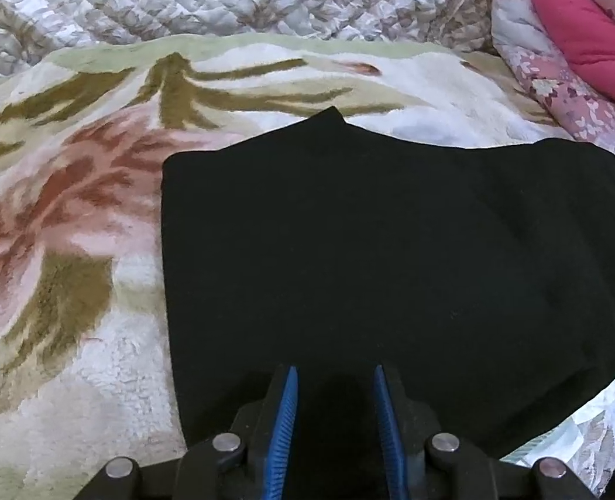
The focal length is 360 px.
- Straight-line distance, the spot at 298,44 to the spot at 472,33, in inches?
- 13.4 inches
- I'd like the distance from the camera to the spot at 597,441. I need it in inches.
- 5.9 inches
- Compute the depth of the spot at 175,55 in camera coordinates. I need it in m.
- 0.320 meters
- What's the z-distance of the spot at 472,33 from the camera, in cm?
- 49.4 centimeters
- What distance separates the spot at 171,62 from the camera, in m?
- 0.313 meters
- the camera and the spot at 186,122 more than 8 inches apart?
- yes
